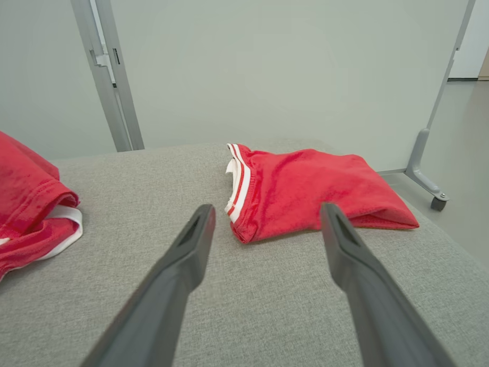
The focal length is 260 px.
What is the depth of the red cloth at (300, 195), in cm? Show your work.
True size ≈ 19.5 cm
Opposite edges: (232, 193), (401, 200)
Size in the image = √((401 − 232)² + (200 − 193)²) = 169 px
Depth = focal length × true size ÷ size in the image = 260 × 19.5 ÷ 169 = 30.0 cm
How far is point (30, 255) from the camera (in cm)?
21.8
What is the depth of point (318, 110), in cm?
82.2
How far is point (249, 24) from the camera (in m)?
0.654
